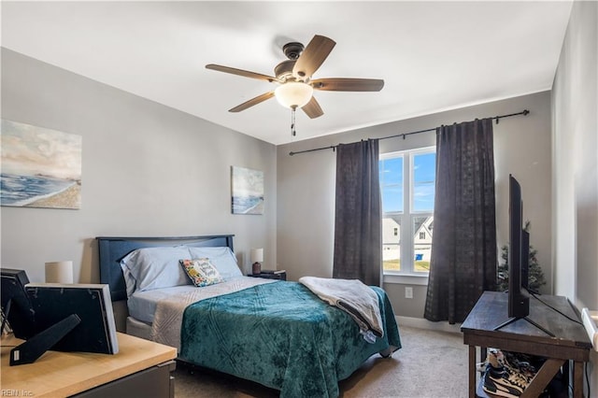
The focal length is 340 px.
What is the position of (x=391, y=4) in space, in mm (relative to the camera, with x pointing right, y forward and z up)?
(567, 2119, 1199)

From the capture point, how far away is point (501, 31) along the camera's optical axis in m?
2.39

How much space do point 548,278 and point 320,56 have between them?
10.1 feet

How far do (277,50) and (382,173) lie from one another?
2420 millimetres

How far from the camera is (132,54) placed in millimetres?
2738

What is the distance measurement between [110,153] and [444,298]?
3.81 m

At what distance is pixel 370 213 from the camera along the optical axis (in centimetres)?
436

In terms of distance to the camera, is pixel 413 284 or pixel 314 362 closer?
pixel 314 362

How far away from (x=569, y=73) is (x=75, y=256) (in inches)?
161

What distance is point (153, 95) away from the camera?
3588mm

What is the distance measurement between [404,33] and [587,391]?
7.72ft

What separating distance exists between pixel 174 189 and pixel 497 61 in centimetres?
342

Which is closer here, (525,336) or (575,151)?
(525,336)

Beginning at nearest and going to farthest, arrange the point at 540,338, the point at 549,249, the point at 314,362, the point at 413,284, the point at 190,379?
the point at 540,338 < the point at 314,362 < the point at 190,379 < the point at 549,249 < the point at 413,284

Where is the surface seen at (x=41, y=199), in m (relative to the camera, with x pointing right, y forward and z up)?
(-2.10, 2.81, 0.00)

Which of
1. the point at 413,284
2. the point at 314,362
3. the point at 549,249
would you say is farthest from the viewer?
the point at 413,284

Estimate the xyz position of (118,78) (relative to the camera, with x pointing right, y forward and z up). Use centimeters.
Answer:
(-167, 317, 112)

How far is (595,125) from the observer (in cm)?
156

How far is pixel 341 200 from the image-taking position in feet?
15.2

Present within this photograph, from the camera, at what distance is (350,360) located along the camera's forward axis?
2.50 metres

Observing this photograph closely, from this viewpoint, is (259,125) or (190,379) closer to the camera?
(190,379)

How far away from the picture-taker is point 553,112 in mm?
3250

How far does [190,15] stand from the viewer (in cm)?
223
